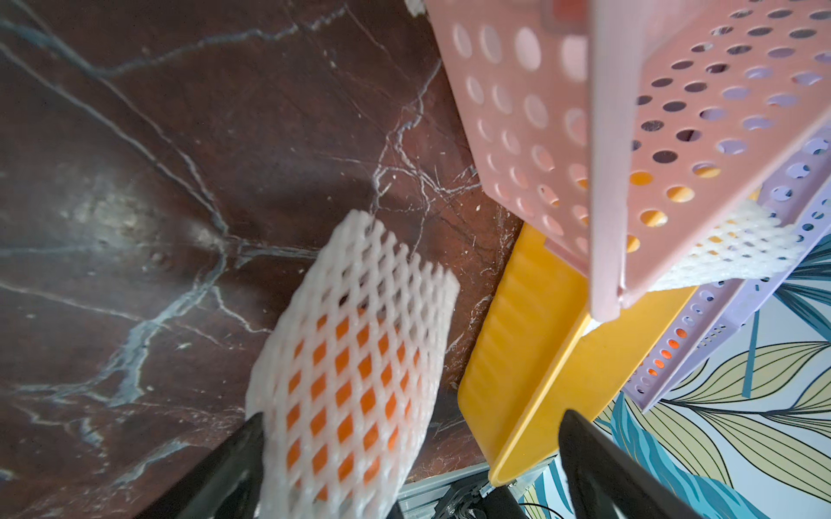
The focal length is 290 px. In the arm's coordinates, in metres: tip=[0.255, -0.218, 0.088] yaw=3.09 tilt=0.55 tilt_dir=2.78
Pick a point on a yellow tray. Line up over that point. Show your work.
Yellow tray: pixel (538, 372)
Going straight down, the gripper lands at: (402, 401)
Gap right in the picture ≈ 0.085 m
Gap up in the picture ≈ -0.048 m (measured parallel to the ground, though from here the point appears above the landing spot)
Picture right, in the arm's axes = (cos(yaw), sin(yaw)) = (cos(3.09), sin(3.09)) = (-0.999, 0.052)
Picture up, in the arm's axes = (-sin(yaw), cos(yaw)) = (-0.052, -0.999)
Move = gap right · picture right + gap up · picture up = 0.085 · (-0.999, 0.052) + (-0.048) · (-0.052, -0.999) = (-0.082, 0.052) m
Goal = tip + move = (0.255, -0.218) + (-0.082, 0.052) = (0.173, -0.166) m
Distance to move = √((-0.082)² + 0.052²) = 0.097 m
Lined up before moving (within 0.02 m)? 0.097 ≥ 0.02, so no
